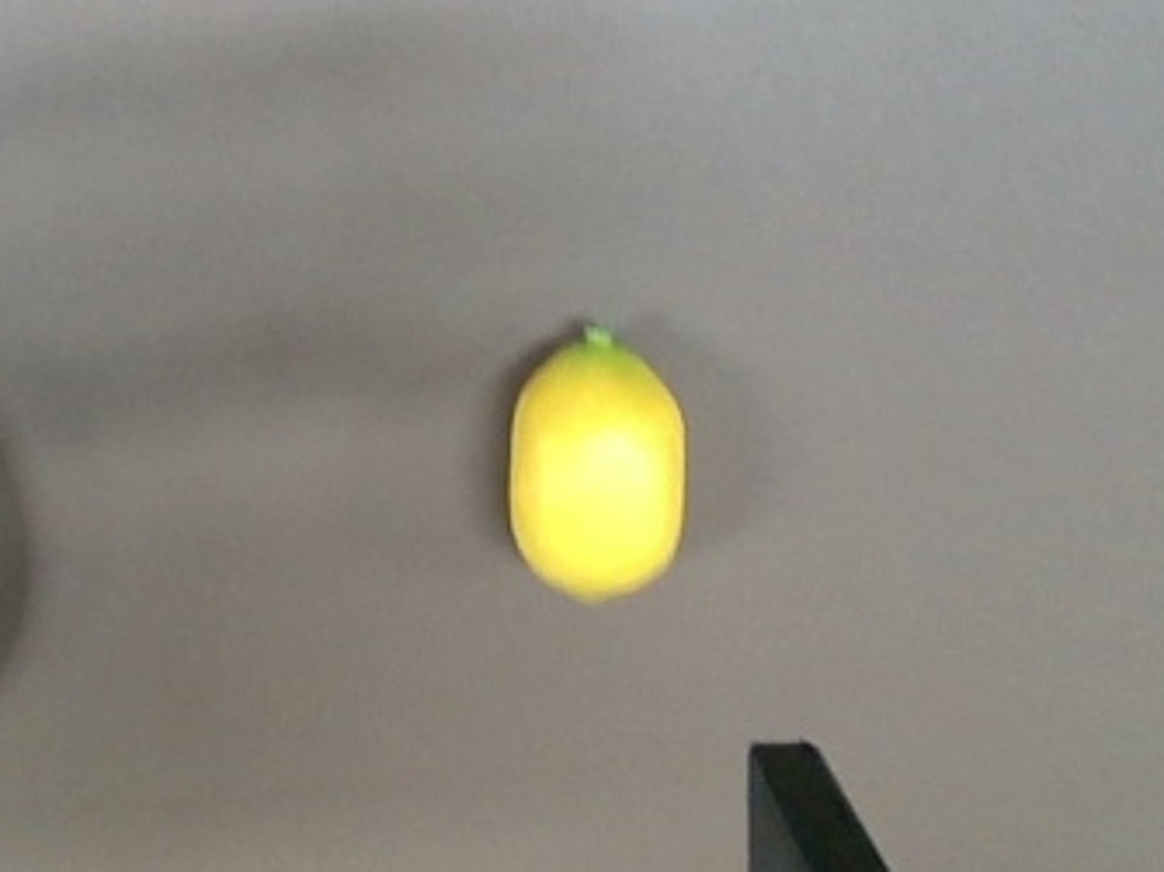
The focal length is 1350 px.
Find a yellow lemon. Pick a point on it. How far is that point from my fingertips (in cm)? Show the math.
Where the fingertips would meet: pixel (357, 766), depth ≈ 16.4 cm
Yellow lemon: pixel (595, 453), depth ≈ 43.1 cm
Ahead = object depth - fingertip depth = 43.1 - 16.4 = 26.7 cm
Right of the fingertips ≈ 5.9 cm
Down from the fingertips ≈ -0.3 cm
Total distance = √(ahead² + right² + down²) = √(26.7² + 5.9² + (-0.3)²) = 27.3 cm
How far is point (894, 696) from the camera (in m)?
0.51
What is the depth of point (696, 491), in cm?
49.3
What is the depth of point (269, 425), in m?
0.50
